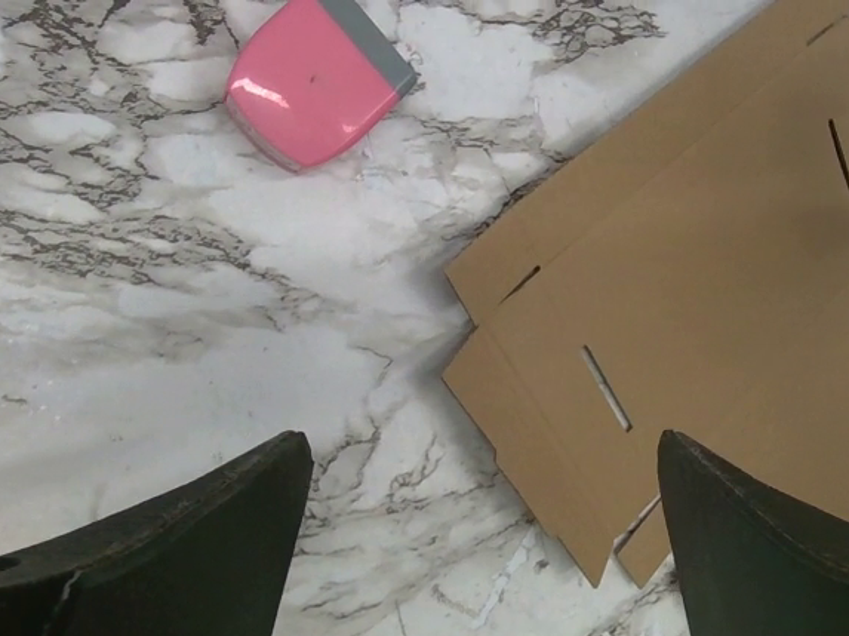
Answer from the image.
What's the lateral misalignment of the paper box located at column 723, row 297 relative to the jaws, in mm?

That's 114 mm to the right.

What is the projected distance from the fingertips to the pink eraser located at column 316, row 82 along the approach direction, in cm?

About 11 cm along the axis.

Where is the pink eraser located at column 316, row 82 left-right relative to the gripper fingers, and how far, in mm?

About 53 mm to the left.

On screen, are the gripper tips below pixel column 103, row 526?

No.

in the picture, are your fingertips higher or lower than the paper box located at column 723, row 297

The fingertips are lower in the picture.

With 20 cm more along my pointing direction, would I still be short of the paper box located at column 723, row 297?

No

